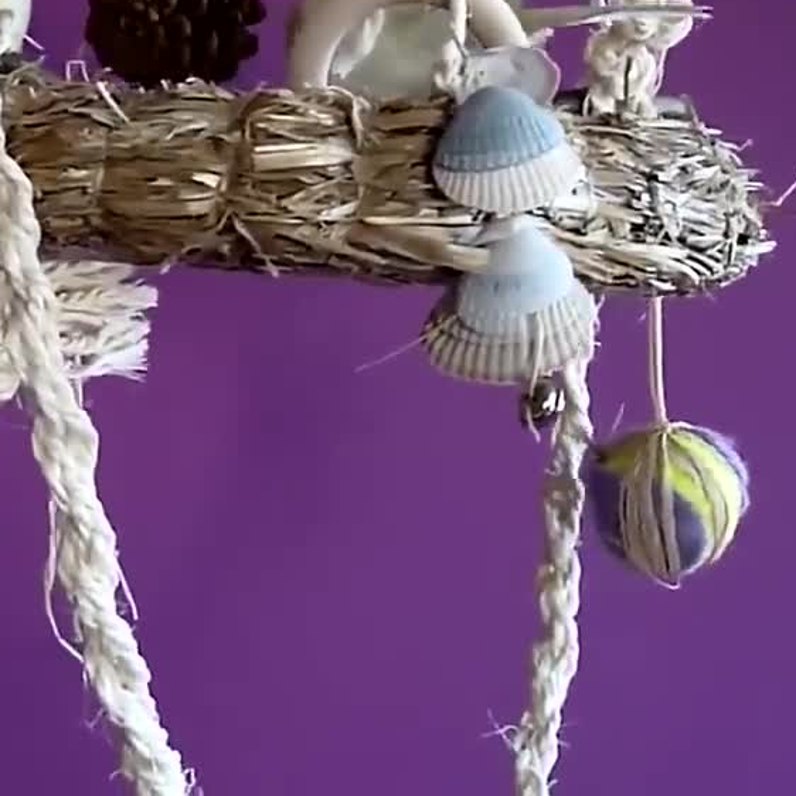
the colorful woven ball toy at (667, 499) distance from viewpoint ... 80.1 cm
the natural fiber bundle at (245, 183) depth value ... 72.4 cm
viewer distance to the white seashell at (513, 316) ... 72.9 cm
